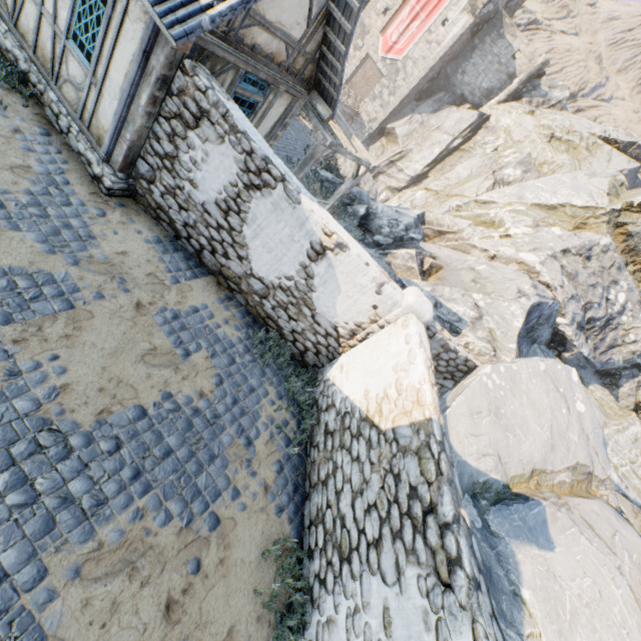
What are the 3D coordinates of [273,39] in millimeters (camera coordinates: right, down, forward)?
(-932, -5622, 6414)

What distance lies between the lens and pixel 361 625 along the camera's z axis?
4215mm

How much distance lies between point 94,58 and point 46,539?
7509mm

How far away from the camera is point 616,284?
14617mm

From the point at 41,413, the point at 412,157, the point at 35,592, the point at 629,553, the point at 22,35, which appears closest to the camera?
the point at 35,592

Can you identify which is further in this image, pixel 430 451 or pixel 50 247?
pixel 50 247

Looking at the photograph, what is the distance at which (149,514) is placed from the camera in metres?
4.35

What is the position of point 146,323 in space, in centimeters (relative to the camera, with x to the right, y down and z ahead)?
(-311, 4, 574)

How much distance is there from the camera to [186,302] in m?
6.56

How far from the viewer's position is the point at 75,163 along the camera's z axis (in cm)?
647

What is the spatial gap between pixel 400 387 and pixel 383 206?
11.7 m

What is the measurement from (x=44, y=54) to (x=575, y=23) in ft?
328

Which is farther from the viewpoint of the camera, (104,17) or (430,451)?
(104,17)

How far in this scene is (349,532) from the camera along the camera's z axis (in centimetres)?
502

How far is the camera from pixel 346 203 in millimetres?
15945

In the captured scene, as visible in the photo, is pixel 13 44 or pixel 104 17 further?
pixel 13 44

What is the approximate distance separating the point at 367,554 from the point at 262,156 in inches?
261

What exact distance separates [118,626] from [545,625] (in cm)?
486

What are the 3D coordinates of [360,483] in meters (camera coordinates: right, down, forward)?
(0.65, 2.69, 5.30)

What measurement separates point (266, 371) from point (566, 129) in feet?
113

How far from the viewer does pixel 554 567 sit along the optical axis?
437 cm

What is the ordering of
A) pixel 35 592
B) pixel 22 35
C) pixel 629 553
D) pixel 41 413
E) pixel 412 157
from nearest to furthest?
1. pixel 35 592
2. pixel 41 413
3. pixel 629 553
4. pixel 22 35
5. pixel 412 157

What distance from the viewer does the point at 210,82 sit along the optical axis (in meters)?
5.50
